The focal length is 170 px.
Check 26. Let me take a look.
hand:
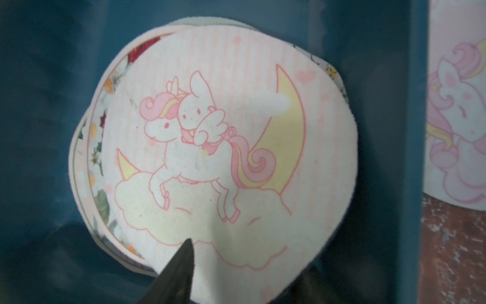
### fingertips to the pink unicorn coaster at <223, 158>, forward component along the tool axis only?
approximately 0.043 m

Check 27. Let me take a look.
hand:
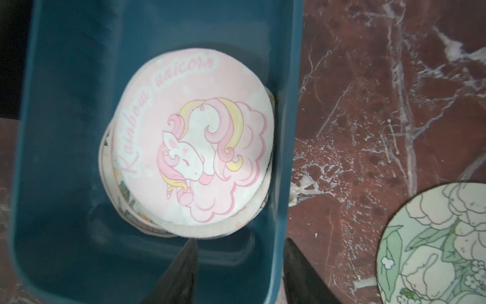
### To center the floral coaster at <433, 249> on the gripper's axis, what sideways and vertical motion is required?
0.202 m to the right, 0.078 m down

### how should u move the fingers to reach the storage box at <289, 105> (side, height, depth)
0.037 m to the right, 0.058 m up, 0.068 m forward

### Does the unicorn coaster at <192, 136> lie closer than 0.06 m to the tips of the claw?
nope

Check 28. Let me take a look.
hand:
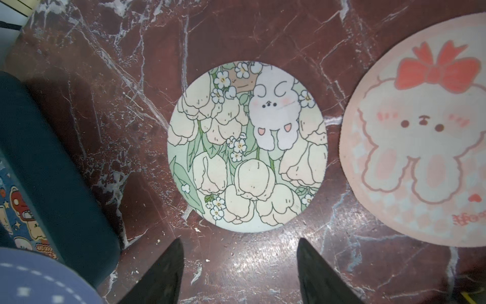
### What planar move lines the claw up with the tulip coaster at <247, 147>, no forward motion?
0.008 m to the right, 0.005 m up

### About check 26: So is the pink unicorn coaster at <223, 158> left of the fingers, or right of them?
left

